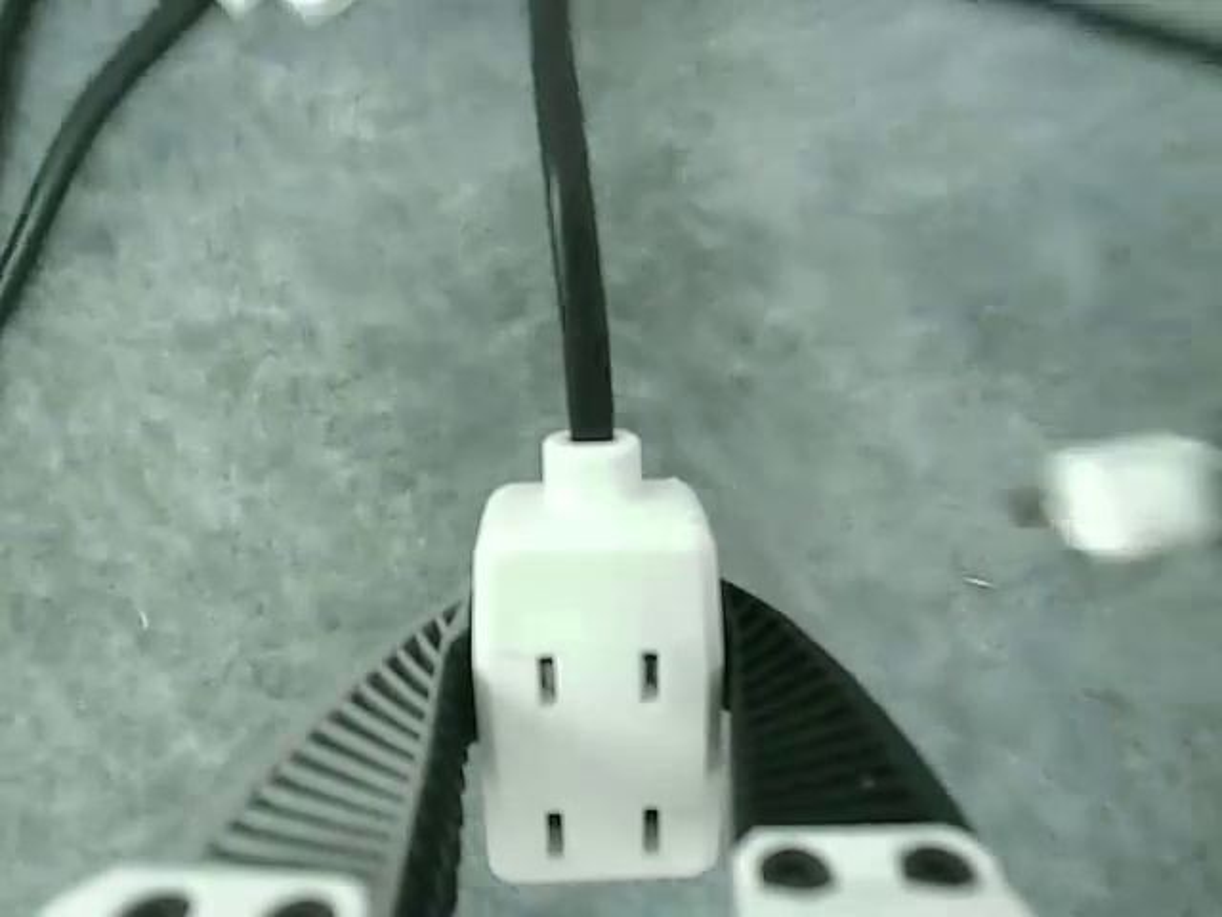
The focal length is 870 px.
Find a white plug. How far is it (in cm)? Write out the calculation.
Position in the image: (596, 600)
Opposite edges: (591, 444), (604, 880)
Span in pixels = sqrt((604 - 591)**2 + (880 - 444)**2) = 436 px
Real span ~ 4.9 cm
Distance from the camera = focal length * real span / span in pixels = 870 * 4.9 / 436 = 9.8 cm
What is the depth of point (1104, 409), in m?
0.162
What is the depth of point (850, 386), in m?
0.153
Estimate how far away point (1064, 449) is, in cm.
16.1
